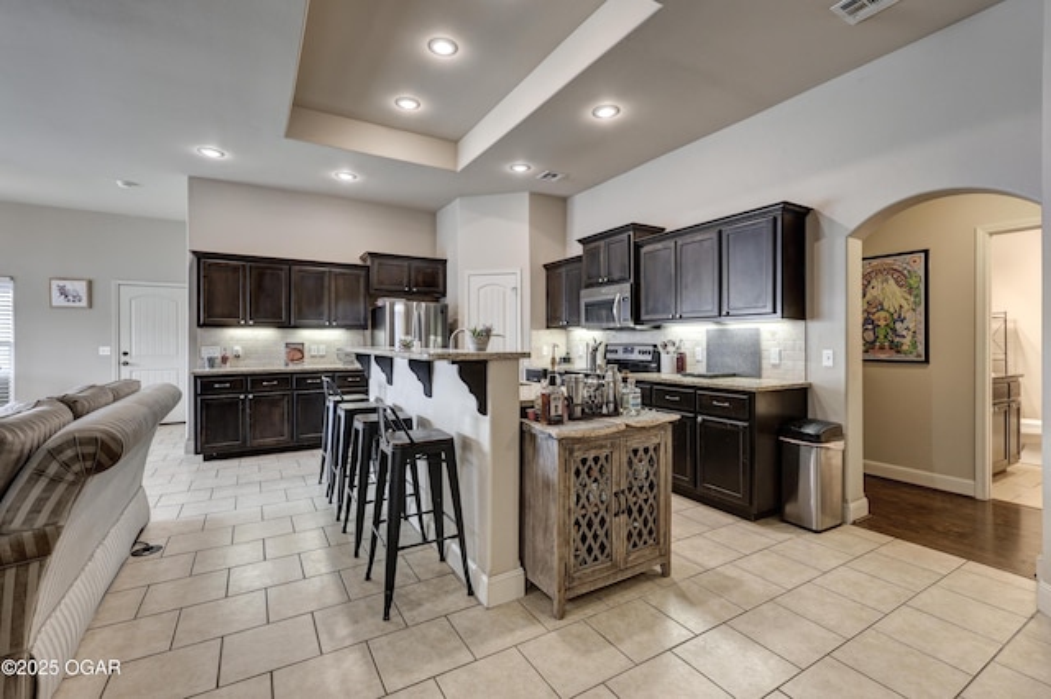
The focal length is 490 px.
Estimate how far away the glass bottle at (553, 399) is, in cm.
244.3
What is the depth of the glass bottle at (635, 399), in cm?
272.5
